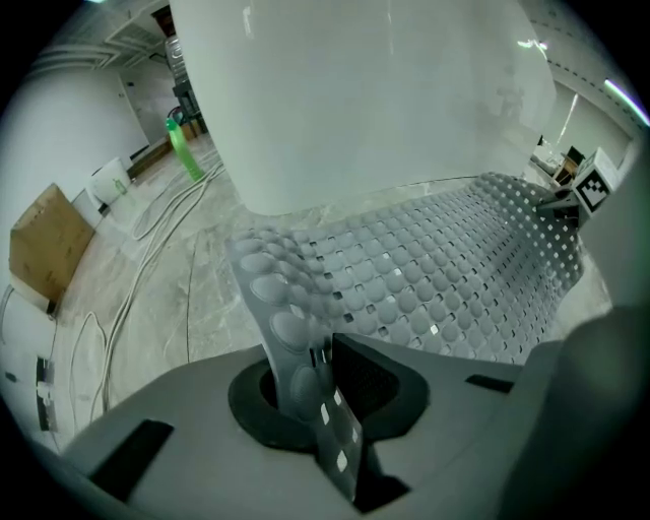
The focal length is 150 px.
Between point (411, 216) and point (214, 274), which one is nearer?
point (214, 274)

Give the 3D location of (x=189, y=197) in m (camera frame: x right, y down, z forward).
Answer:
(-0.400, -0.181, 0.342)

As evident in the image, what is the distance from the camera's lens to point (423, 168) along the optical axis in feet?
0.887

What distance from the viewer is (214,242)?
23.2 cm

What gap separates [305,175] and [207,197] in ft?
0.976

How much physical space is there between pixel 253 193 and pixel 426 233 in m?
0.286

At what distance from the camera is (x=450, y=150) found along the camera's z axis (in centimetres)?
24.8

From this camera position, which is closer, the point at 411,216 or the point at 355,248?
the point at 355,248

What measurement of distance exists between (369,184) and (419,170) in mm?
132

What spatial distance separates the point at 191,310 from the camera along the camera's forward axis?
0.543 ft

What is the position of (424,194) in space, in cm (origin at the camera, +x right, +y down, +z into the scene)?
(20.9, -13.8, 27.9)

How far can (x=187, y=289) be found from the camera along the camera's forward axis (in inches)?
7.21

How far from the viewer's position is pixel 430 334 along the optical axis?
13.7 cm

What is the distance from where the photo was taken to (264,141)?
0.160 m

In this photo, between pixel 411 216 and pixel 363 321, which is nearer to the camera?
pixel 363 321

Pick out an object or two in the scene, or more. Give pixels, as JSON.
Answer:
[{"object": "white bathtub", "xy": [377, 91]}]

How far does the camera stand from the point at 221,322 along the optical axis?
15.8 cm

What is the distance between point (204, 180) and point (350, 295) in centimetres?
55.5
